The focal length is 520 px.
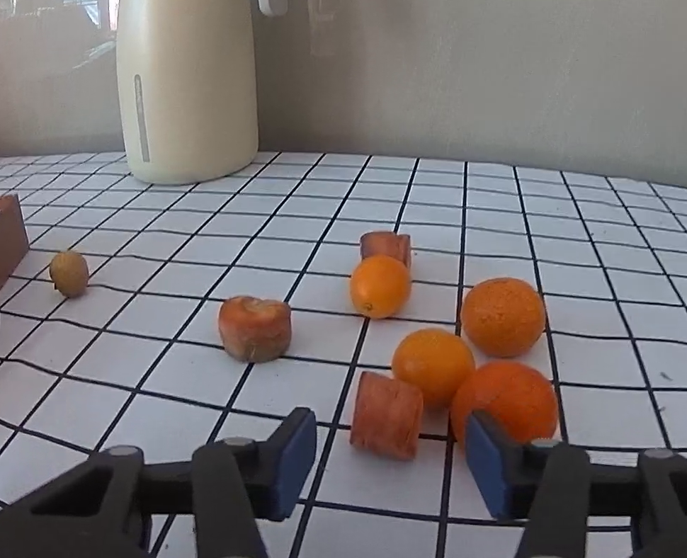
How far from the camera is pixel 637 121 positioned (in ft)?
1.549

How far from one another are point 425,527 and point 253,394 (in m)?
0.099

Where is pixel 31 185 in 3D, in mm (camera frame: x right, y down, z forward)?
(-349, -105, 508)

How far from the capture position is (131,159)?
474mm

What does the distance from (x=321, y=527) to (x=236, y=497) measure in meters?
0.107

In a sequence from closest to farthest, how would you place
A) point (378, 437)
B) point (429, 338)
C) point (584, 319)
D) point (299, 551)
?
point (299, 551) < point (378, 437) < point (429, 338) < point (584, 319)

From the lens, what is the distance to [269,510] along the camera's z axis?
0.294 feet

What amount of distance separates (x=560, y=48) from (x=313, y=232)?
1.050 ft

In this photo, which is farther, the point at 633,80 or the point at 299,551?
the point at 633,80

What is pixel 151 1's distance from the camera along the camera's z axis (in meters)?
0.393

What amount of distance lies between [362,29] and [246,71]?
13.3 cm

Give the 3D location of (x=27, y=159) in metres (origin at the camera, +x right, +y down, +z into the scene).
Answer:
(-0.424, -0.160, 0.603)

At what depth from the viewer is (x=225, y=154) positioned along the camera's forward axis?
471 millimetres

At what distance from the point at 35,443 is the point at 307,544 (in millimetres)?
132

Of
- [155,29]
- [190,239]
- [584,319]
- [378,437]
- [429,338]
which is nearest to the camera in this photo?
[378,437]

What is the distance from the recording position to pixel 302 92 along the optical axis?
545 mm

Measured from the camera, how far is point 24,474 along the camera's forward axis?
0.182 meters

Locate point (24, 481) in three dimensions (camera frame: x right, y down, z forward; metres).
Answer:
(-0.135, 0.082, 0.179)

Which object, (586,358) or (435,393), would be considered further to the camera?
(586,358)

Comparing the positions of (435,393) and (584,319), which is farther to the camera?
(584,319)

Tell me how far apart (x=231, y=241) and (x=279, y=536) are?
236mm

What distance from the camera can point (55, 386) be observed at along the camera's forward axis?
0.232m

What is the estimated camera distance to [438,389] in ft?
0.661
